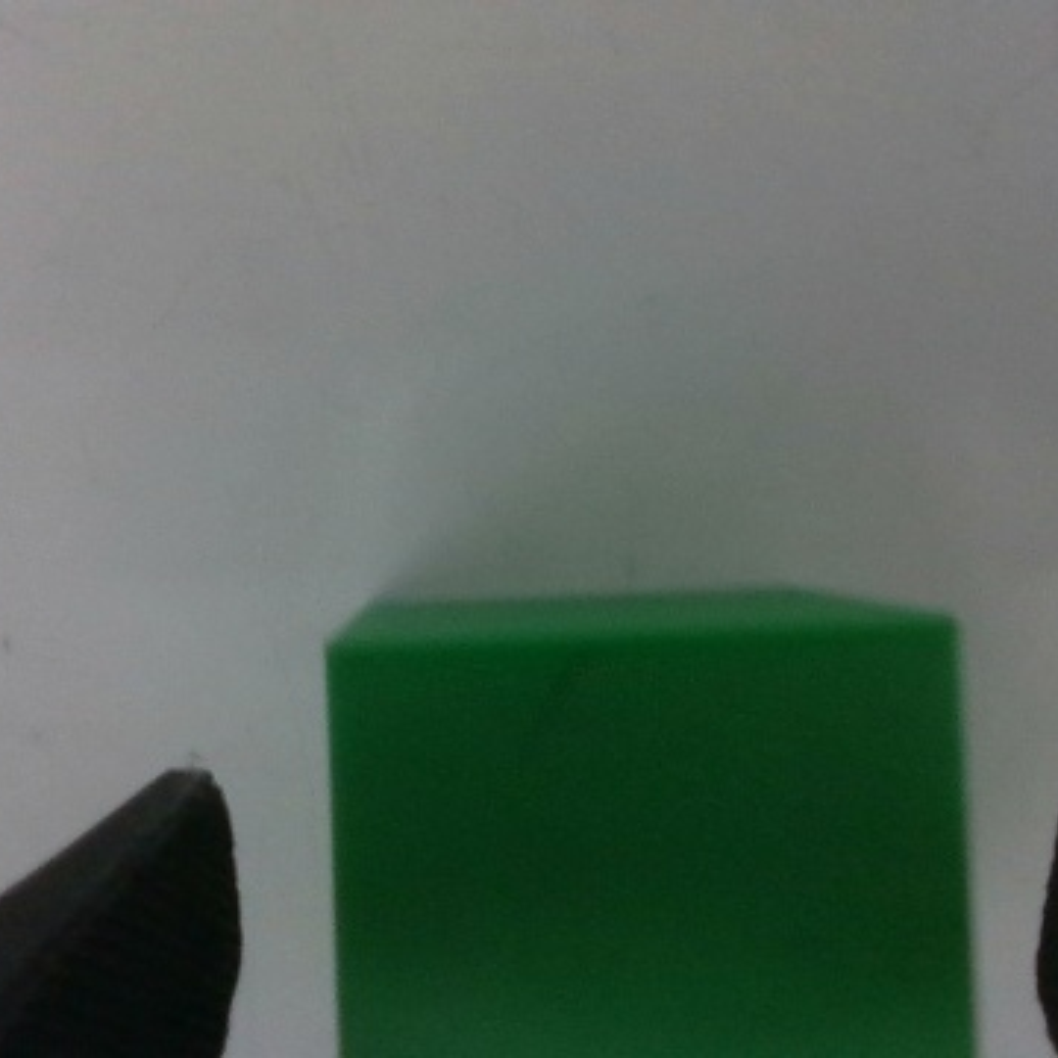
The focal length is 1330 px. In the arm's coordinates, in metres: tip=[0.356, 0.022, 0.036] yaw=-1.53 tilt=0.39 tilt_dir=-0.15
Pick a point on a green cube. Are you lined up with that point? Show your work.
Green cube: at (648, 774)
Going straight down, the gripper lands at: (642, 880)
Error right in the picture ≈ -0.002 m
Error up in the picture ≈ 0.011 m
Picture right, in the arm's axes = (cos(yaw), sin(yaw)) = (cos(-1.53), sin(-1.53)) = (0.041, -0.999)
Picture up, in the arm's axes = (-sin(yaw), cos(yaw)) = (0.999, 0.041)
Move = error right * picture right + error up * picture up = -0.002 * (0.041, -0.999) + 0.011 * (0.999, 0.041) = (0.011, 0.002) m
New position = tip + move = (0.356, 0.022) + (0.011, 0.002) = (0.367, 0.024) m
Length of the move = sqrt(0.011^2 + 0.002^2) = 0.011 m
Lined up (within 0.02 m)? 0.011 < 0.02, so yes
